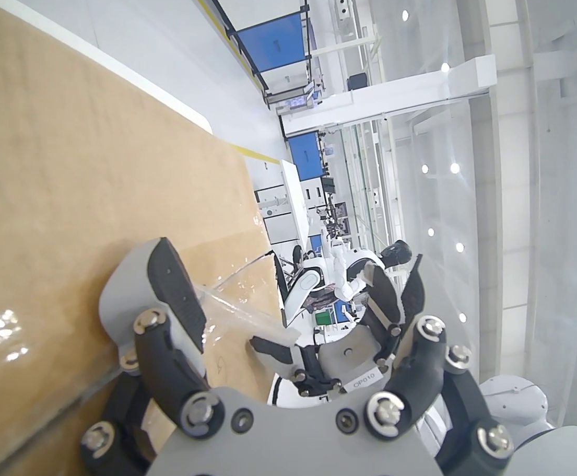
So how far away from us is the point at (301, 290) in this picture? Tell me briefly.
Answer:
Approximately 2.04 m.
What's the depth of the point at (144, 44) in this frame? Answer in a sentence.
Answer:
I'd say 1.50 m.
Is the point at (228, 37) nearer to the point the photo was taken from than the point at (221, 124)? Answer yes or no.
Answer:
no
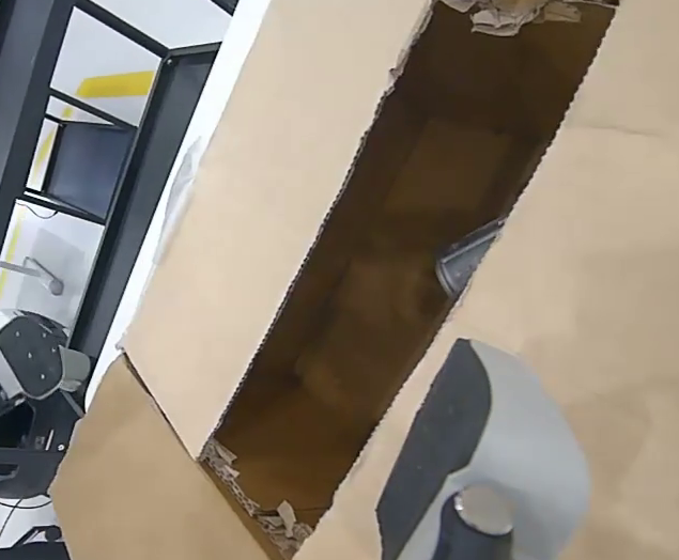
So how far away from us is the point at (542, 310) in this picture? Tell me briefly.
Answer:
Approximately 0.17 m.
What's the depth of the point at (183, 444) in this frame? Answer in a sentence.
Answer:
I'd say 0.25 m.
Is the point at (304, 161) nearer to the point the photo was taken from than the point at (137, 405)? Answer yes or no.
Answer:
yes
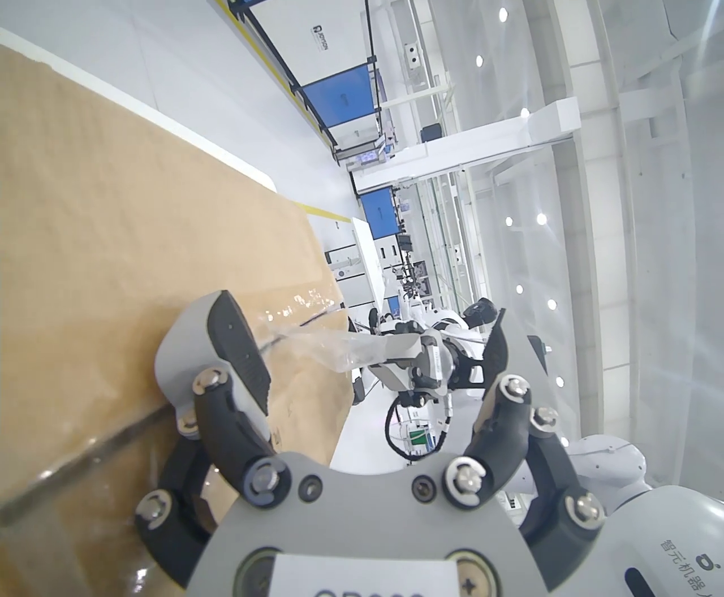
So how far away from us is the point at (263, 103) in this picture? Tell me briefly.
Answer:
Approximately 2.40 m.
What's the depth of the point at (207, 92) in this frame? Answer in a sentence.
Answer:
I'd say 1.55 m.
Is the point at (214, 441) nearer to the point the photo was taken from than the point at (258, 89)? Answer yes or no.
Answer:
yes
